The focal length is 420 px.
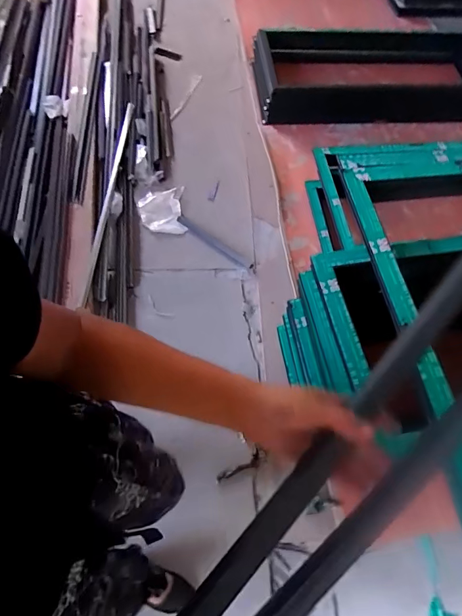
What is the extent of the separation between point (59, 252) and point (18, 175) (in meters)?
0.48

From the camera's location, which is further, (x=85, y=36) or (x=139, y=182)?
(x=85, y=36)

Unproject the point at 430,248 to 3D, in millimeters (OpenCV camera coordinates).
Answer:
(497, -150, 1028)

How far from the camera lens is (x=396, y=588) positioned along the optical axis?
131.2cm

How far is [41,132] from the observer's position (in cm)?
202.5

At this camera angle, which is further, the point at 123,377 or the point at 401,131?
the point at 401,131

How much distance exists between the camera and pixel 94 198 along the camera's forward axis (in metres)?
1.78

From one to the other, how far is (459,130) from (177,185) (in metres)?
1.52

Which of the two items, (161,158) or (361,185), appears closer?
(361,185)

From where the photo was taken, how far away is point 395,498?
40.7 centimetres

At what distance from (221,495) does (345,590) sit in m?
0.46

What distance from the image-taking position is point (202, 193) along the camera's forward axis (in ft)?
6.41

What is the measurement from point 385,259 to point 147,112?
1.85m

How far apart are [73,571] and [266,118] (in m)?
2.21

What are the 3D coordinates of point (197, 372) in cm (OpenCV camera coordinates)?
(-3.4, 6.4, 42.2)

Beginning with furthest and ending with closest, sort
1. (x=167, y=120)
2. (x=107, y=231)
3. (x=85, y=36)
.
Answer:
(x=85, y=36) → (x=167, y=120) → (x=107, y=231)

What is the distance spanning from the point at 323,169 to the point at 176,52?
1.43m

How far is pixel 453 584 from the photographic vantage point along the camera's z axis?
4.368 ft

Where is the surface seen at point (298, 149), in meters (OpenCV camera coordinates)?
(0.352, -0.824, 2.119)

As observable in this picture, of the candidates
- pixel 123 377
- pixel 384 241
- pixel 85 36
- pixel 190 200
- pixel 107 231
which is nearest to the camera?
pixel 123 377

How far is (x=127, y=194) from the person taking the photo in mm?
1891

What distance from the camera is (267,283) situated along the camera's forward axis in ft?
5.67

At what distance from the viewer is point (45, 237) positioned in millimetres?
1722
